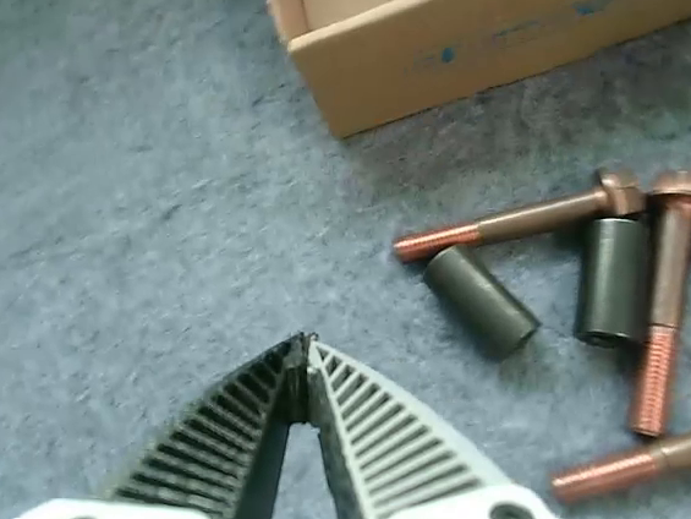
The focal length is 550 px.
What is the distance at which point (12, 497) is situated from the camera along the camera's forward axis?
194 millimetres

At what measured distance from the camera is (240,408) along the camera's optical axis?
0.10 metres

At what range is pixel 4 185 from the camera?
247 mm

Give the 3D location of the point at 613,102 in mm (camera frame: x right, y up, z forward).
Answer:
(89, 52, 186)

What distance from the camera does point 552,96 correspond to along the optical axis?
0.19 metres

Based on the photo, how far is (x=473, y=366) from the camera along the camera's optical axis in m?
0.17

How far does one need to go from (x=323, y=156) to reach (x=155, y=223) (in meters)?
0.07

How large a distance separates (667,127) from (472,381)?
0.336 feet

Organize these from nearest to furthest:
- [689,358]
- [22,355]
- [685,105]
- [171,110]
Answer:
[689,358], [685,105], [22,355], [171,110]

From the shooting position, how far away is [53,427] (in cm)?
20.0

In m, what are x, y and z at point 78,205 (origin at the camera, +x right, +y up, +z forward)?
(-0.112, 0.023, 0.232)

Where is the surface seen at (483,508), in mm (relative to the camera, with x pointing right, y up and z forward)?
(19, -34, 76)

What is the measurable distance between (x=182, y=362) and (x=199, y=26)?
15.1cm

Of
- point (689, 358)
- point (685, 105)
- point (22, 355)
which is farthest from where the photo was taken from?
point (22, 355)

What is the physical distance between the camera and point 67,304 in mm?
216

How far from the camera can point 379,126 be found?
0.675ft

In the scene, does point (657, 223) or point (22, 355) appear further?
point (22, 355)

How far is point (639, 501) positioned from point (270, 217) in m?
0.14

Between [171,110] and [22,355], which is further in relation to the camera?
[171,110]

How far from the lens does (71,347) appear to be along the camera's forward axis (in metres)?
0.21

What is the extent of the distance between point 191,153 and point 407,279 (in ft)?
0.35

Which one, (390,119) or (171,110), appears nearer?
(390,119)

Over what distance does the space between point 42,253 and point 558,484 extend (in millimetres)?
208
